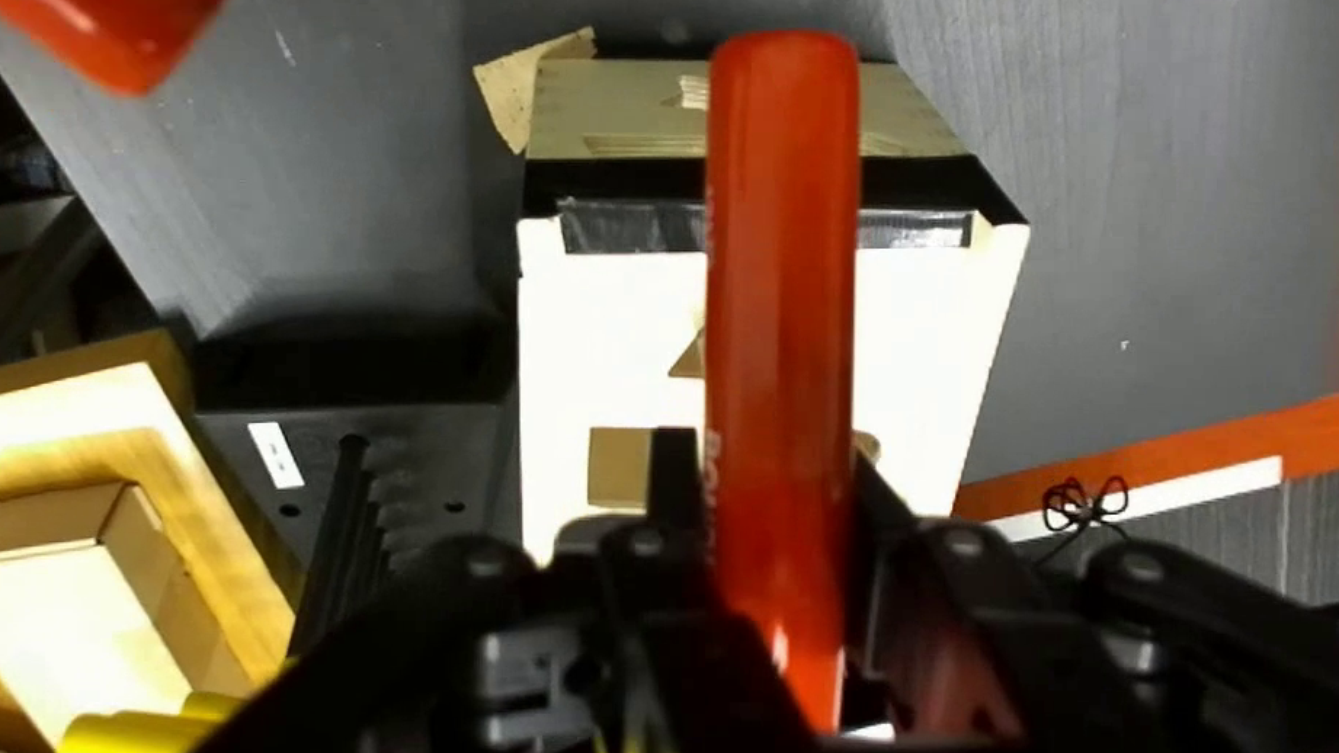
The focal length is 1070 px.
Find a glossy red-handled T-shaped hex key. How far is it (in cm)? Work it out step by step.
Pixel: (781, 290)
Endpoints: (705, 381), (851, 384)
Apparent size = √((851 − 705)² + (384 − 381)²) = 146 px
Actual size ≈ 1.9 cm
Distance = focal length × actual size ÷ apparent size = 1070 × 1.9 ÷ 146 = 13.9 cm
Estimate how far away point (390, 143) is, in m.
0.437
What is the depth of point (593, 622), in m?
0.118
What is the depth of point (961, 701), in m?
0.111
